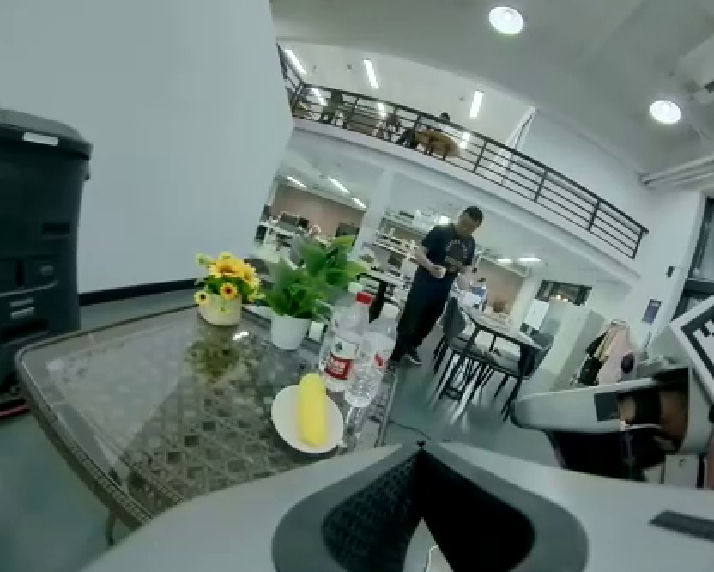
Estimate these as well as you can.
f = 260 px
<question>Tell me the distance from the viewpoint to the point at (193, 172). Answer in a sentence.</question>
<answer>Looking through the camera, the point at (193, 172) is about 2.08 m away.</answer>
<question>Tell me the distance from the viewpoint to the point at (587, 157). Answer in a sentence.</question>
<answer>Looking through the camera, the point at (587, 157) is about 3.60 m away.</answer>
<question>Tell me the distance from the viewpoint to the point at (610, 294). Answer in a sentence.</question>
<answer>Looking through the camera, the point at (610, 294) is about 4.02 m away.</answer>
<question>Tell me the distance from the viewpoint to the point at (213, 191). Answer in a sentence.</question>
<answer>Looking through the camera, the point at (213, 191) is about 2.42 m away.</answer>
<question>Tell me the distance from the viewpoint to the point at (375, 122). Answer in a sentence.</question>
<answer>Looking through the camera, the point at (375, 122) is about 4.70 m away.</answer>
<question>Tell me the distance from the viewpoint to the point at (580, 127). Answer in a sentence.</question>
<answer>Looking through the camera, the point at (580, 127) is about 3.41 m away.</answer>
